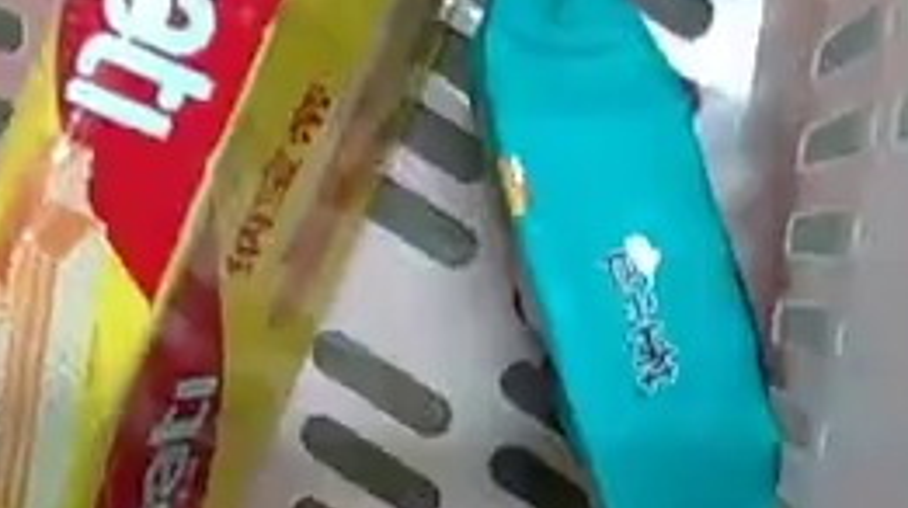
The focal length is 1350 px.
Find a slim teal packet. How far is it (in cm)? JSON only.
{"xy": [641, 307], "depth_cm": 24.2}
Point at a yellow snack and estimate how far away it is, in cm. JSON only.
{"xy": [144, 269], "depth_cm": 19.6}
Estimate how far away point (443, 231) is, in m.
0.287
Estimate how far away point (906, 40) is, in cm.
20.0
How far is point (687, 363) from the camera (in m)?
0.243
